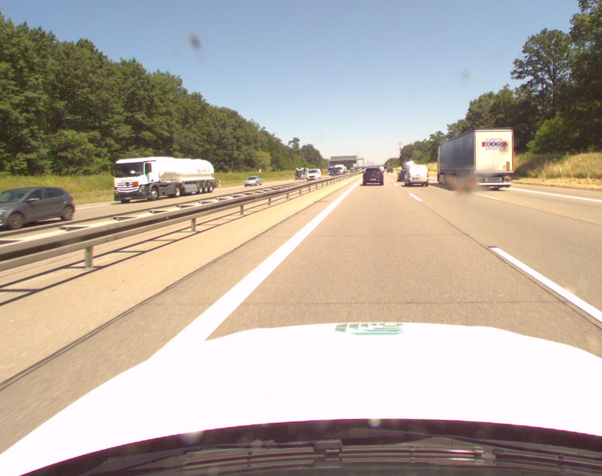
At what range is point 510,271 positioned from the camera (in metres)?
5.88

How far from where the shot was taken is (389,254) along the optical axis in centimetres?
753

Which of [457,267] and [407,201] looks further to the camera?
[407,201]

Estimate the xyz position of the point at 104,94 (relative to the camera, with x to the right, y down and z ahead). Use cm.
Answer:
(-2597, -1926, 5851)

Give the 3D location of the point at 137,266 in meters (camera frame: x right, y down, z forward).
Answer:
(-2.64, 0.40, 7.70)

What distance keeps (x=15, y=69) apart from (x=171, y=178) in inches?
994

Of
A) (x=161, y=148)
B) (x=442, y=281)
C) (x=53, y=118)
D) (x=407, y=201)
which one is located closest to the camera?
(x=442, y=281)

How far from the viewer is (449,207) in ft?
51.1

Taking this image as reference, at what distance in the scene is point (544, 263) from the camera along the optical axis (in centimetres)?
626

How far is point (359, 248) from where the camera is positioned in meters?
8.13

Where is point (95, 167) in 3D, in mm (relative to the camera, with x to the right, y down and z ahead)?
(-25199, -9027, 56346)

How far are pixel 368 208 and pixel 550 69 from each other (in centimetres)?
5354

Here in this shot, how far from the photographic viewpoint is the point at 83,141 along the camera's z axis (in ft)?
179

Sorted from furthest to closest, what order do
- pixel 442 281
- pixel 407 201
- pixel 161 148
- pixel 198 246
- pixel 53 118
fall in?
pixel 161 148, pixel 53 118, pixel 407 201, pixel 198 246, pixel 442 281

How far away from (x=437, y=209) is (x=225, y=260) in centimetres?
992

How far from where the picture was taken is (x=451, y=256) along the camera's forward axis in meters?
7.07

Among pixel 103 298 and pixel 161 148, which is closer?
pixel 103 298

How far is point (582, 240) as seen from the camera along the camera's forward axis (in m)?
7.98

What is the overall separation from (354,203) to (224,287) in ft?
44.3

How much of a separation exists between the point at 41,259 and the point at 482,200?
17.2 metres

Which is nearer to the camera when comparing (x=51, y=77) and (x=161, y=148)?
(x=51, y=77)

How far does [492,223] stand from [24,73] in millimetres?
53636

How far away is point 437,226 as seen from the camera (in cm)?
1086
